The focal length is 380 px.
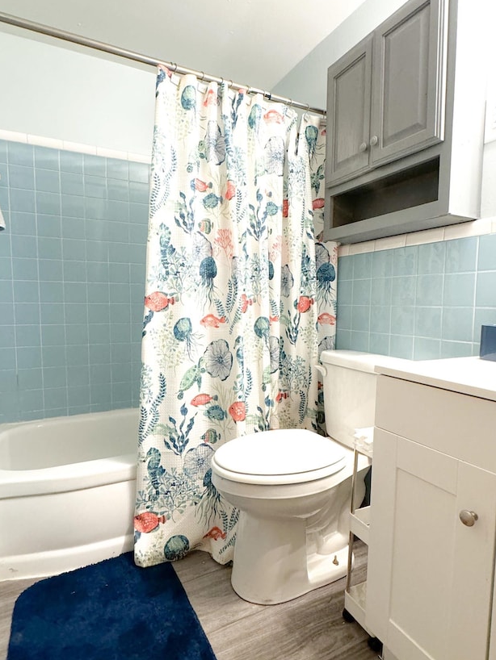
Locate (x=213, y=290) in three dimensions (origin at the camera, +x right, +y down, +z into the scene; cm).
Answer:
(-14, -16, 151)

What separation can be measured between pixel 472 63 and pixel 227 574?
1.93 meters

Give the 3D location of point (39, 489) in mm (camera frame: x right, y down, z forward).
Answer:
(-739, 567, 1334)

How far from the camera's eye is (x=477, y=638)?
0.72 meters

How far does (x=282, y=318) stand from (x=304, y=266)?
256 millimetres

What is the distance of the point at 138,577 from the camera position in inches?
54.1

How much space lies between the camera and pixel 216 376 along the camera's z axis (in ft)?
5.03

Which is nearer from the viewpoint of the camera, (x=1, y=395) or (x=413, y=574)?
(x=413, y=574)

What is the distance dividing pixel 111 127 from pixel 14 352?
1314 millimetres

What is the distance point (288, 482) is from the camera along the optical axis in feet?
3.70

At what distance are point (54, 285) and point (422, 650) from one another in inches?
80.7

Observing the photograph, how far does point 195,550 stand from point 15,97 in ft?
7.55

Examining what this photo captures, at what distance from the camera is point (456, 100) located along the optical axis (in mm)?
1153

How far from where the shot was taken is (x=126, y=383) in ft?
7.15

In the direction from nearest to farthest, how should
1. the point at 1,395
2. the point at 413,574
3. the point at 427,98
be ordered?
the point at 413,574
the point at 427,98
the point at 1,395

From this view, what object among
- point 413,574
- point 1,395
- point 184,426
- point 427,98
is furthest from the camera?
point 1,395

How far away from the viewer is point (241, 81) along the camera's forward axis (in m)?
2.24

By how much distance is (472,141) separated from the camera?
3.94 feet

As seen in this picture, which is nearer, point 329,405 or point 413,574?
point 413,574

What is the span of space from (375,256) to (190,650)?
5.06ft

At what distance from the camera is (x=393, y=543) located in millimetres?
905

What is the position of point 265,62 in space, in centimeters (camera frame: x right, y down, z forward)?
(10, -146, 207)

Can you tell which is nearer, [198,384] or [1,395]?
[198,384]
